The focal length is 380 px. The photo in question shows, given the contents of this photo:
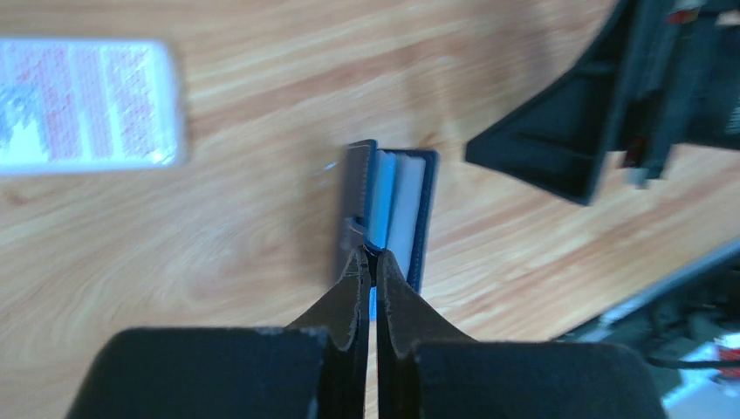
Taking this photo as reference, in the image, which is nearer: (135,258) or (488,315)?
(135,258)

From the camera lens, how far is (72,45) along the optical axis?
7.63 inches

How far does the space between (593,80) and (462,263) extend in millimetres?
167

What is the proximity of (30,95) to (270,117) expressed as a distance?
0.122m

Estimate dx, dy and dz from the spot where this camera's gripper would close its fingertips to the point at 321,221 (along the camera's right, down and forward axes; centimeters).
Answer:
(-3.8, -1.2, 11.8)

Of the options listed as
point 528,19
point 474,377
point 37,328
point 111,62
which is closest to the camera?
point 474,377

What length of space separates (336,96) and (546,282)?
0.768ft

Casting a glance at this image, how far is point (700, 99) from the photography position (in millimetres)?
169

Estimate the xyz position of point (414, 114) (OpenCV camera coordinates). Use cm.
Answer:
(2.7, -7.2, 27.7)

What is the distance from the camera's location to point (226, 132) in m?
0.244

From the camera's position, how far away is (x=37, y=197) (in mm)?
221

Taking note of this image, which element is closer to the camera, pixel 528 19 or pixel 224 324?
pixel 224 324

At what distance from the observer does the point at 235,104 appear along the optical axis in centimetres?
24.4

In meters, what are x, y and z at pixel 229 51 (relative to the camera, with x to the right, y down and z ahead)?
(-0.094, -0.103, 0.239)

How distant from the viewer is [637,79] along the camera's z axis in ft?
0.516

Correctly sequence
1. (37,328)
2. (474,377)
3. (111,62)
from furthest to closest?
(37,328) → (111,62) → (474,377)

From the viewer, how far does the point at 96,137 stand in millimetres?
201

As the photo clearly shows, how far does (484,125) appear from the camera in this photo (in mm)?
293

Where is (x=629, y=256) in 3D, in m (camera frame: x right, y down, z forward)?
(0.235, 0.040, 0.348)

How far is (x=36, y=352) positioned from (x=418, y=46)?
1.045 ft

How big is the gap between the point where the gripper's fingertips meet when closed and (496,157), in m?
0.111

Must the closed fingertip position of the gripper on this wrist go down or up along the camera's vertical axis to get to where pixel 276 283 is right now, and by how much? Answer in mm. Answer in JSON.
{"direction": "down", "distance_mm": 31}

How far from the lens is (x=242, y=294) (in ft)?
0.849

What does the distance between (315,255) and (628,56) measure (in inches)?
8.27

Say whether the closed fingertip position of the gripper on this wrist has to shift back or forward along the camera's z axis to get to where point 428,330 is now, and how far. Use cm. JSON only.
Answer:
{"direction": "back", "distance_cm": 7.4}

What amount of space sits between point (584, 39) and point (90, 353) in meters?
0.430
